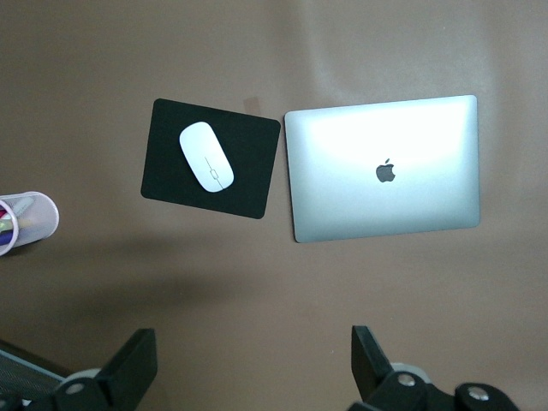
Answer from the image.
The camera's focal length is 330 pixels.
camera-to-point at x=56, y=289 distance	56.9 cm
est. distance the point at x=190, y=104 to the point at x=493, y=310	61.2 cm
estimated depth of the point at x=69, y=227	55.5 cm
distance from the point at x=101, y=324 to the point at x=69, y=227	17.8 cm
